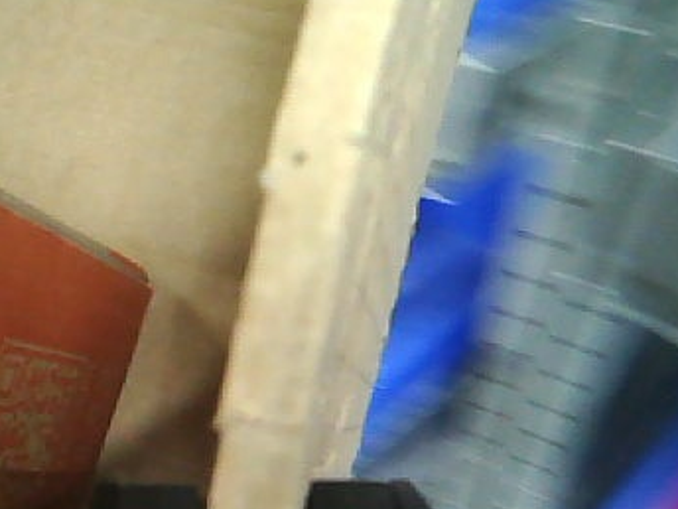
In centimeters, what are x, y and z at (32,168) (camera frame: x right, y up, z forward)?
(-8.8, 2.5, 27.3)

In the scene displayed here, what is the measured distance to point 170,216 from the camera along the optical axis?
0.877 ft

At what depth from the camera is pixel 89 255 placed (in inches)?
7.60

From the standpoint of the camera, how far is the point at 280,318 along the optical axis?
0.084 metres

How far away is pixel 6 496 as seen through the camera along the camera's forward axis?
0.188m

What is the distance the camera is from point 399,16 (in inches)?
3.68

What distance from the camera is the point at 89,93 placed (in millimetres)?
276

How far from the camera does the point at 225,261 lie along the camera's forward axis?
265 mm

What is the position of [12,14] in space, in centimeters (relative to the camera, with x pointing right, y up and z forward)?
(-9.6, 7.0, 28.2)

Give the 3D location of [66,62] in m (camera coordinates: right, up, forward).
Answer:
(-0.079, 0.056, 0.278)

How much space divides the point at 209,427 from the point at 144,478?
0.022 m

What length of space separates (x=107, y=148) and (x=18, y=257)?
111 mm

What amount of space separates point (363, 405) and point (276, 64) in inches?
5.34

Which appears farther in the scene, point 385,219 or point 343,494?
point 385,219

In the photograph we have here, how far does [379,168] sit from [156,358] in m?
0.172

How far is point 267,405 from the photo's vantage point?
8.5 centimetres

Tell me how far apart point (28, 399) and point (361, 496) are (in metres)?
0.102

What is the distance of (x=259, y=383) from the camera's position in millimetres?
84
